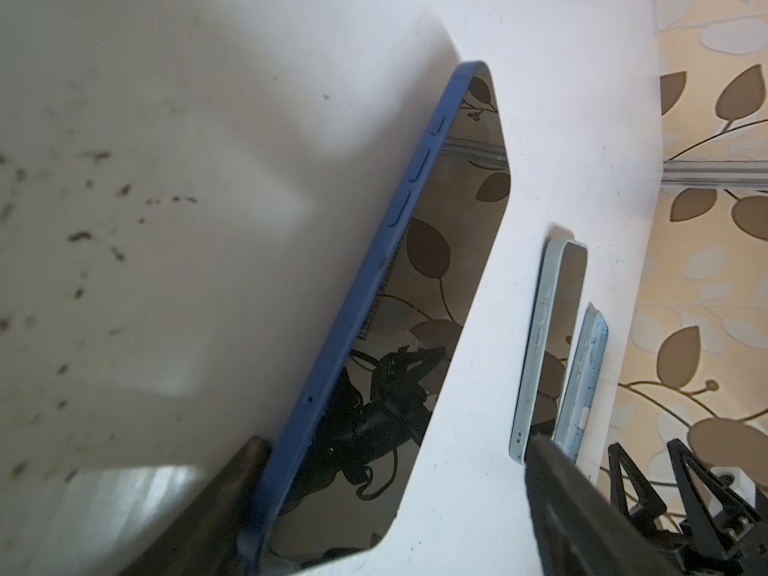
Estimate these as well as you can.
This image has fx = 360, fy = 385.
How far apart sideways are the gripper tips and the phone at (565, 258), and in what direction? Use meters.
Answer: Approximately 0.111 meters to the right.
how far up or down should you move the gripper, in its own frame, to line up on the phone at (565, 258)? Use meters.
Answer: You'd move 0.024 meters down.
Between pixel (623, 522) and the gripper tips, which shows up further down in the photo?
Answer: Pixel (623, 522) is further down in the photo.
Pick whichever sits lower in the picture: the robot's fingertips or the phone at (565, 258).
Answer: In the picture, the robot's fingertips appear lower than the phone at (565, 258).
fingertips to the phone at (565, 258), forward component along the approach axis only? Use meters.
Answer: The phone at (565, 258): 0.154 meters.
